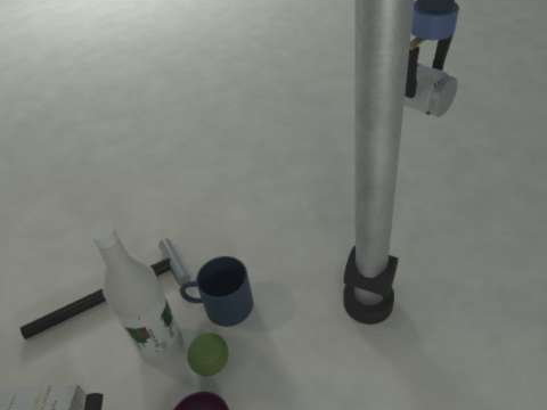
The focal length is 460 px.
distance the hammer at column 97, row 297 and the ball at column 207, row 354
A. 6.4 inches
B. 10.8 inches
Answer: B
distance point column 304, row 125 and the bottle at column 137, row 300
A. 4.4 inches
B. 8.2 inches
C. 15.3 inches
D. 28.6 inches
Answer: D
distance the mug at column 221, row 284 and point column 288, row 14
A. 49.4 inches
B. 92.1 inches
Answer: A
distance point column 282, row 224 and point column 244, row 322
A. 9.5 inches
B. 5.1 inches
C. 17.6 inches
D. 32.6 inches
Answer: A
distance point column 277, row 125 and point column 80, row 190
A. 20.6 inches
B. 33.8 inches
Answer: A
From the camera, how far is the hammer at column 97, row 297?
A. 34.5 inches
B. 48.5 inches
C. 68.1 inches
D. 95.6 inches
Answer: A
